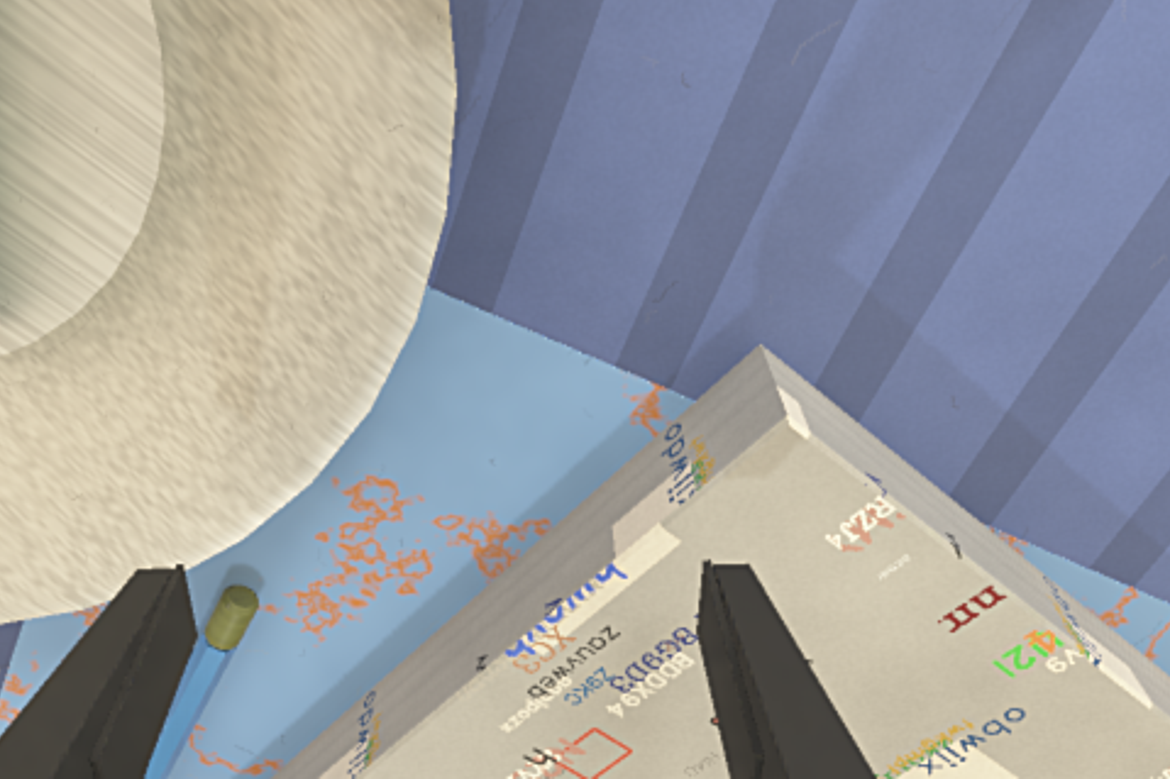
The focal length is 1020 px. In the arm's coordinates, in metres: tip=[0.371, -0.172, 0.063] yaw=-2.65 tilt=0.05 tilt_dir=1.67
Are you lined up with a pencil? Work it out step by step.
Pencil: pixel (203, 675)
Going straight down, the gripper lands at: (461, 432)
Error right in the image ≈ -0.051 m
Error up in the image ≈ -0.052 m
Image right, in the arm's axes = (cos(yaw), sin(yaw)) = (cos(-2.65), sin(-2.65)) = (-0.882, -0.472)
Image up, in the arm's axes = (-sin(yaw), cos(yaw)) = (0.472, -0.882)
Move = error right * image right + error up * image up = -0.051 * (-0.882, -0.472) + (-0.052) * (0.472, -0.882) = (0.020, 0.070) m
Goal = tip + move = (0.371, -0.172) + (0.020, 0.070) = (0.391, -0.102) m
Distance to move = sqrt(0.020^2 + 0.070^2) = 0.073 m
Lined up (within 0.02 m)? 0.073 >= 0.02, so no
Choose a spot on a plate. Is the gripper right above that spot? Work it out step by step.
Plate: pixel (130, 262)
Going straight down, the gripper lands at: (461, 432)
Error right in the image ≈ -0.049 m
Error up in the image ≈ 0.034 m
Image right, in the arm's axes = (cos(yaw), sin(yaw)) = (cos(-2.65), sin(-2.65)) = (-0.882, -0.472)
Image up, in the arm's axes = (-sin(yaw), cos(yaw)) = (0.472, -0.882)
Move = error right * image right + error up * image up = -0.049 * (-0.882, -0.472) + 0.034 * (0.472, -0.882) = (0.059, -0.007) m
Goal = tip + move = (0.371, -0.172) + (0.059, -0.007) = (0.430, -0.179) m
Distance to move = sqrt(0.059^2 + (-0.007)^2) = 0.059 m
Lined up (within 0.02 m)? 0.059 >= 0.02, so no
